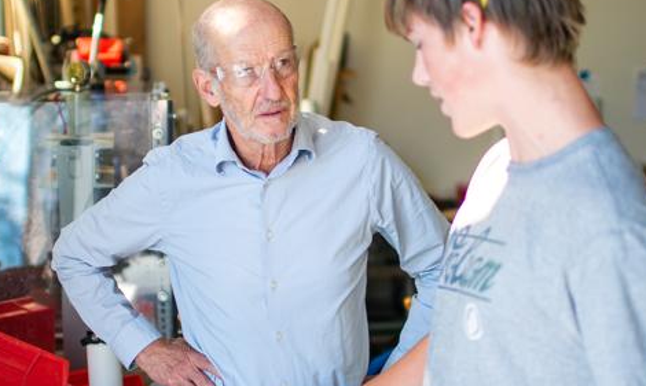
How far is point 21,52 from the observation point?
4.16 metres

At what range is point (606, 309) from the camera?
100 centimetres

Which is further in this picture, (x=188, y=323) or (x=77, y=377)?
(x=77, y=377)

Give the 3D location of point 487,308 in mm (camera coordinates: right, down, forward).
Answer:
(183, 129, 1163)

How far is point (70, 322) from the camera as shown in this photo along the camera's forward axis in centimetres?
276

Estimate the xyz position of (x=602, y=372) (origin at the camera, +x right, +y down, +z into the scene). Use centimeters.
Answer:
(27, 17, 101)

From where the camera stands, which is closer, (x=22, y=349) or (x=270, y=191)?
(x=270, y=191)

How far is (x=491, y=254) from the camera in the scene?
1177 millimetres

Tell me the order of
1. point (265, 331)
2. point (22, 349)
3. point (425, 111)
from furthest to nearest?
point (425, 111) > point (22, 349) > point (265, 331)

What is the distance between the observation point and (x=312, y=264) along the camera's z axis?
1949 millimetres

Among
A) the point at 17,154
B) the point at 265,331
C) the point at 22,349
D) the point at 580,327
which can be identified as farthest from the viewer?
the point at 17,154

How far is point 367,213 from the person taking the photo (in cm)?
200

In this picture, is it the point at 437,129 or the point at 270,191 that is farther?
the point at 437,129

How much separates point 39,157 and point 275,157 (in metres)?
1.23

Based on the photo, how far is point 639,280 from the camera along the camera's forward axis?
0.99m

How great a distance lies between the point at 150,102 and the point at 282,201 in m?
1.00

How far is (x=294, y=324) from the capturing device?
6.36 ft

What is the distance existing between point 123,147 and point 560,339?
193 centimetres

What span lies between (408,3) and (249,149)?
0.88 metres

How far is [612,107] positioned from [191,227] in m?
4.69

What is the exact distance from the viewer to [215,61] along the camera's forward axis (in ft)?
6.54

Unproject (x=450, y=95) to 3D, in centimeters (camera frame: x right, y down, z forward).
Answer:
(14, -11, 118)

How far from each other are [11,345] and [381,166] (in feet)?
3.20
